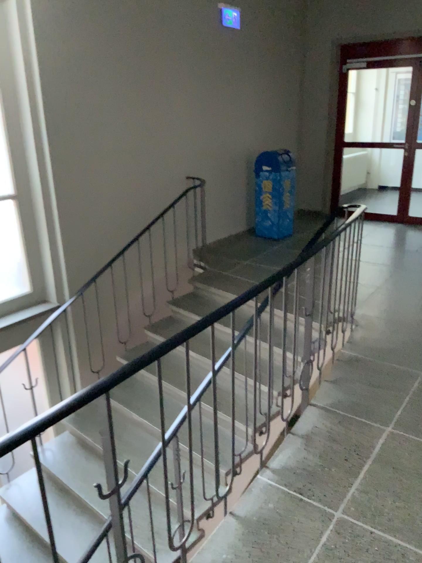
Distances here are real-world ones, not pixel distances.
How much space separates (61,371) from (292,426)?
2683 millimetres

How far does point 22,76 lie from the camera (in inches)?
142

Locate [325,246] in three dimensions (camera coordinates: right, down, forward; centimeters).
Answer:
(65, -16, 266)

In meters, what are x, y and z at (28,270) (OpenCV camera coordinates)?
(-1.57, -0.04, 4.05)

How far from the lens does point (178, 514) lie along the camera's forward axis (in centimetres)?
270

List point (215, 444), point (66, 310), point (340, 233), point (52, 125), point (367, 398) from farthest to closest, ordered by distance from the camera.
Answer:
point (66, 310) > point (52, 125) > point (340, 233) > point (367, 398) > point (215, 444)

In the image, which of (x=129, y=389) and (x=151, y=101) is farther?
(x=151, y=101)

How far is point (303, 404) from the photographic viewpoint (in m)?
2.64

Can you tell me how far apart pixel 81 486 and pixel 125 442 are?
57cm

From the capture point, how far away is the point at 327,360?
293 cm

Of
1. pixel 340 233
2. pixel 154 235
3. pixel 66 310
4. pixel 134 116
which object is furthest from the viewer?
pixel 154 235

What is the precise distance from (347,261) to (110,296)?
2285mm

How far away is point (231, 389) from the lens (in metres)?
2.16

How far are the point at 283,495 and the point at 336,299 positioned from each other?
4.62 feet

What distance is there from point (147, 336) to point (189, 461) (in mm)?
1968

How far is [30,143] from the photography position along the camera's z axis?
3.75 meters

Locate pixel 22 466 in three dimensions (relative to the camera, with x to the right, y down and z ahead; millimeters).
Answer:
(-1495, 1516, 3736)

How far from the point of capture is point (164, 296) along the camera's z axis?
15.4 ft

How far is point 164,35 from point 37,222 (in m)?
2.23

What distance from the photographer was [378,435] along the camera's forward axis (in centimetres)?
237

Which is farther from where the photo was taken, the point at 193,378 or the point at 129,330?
the point at 129,330

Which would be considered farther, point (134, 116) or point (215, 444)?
point (134, 116)

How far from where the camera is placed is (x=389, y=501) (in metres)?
1.99
